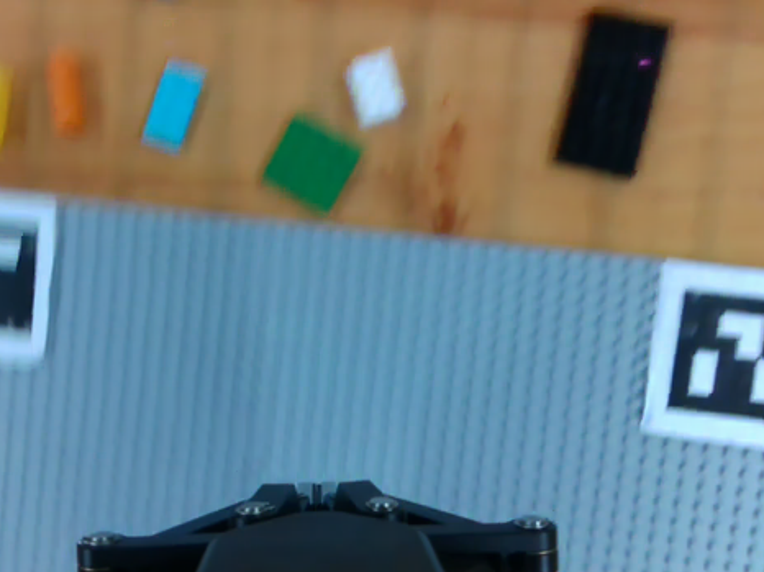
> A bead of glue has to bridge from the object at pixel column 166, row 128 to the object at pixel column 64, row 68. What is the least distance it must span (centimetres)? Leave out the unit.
2.4
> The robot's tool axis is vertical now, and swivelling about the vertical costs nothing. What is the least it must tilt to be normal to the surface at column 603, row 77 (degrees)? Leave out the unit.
2
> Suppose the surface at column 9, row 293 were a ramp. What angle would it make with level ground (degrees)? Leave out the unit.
0
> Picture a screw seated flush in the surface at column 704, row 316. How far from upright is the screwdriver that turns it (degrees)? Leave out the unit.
1
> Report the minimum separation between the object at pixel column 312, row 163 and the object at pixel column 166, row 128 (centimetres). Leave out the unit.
3.6
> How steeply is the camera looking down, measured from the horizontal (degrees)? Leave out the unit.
88
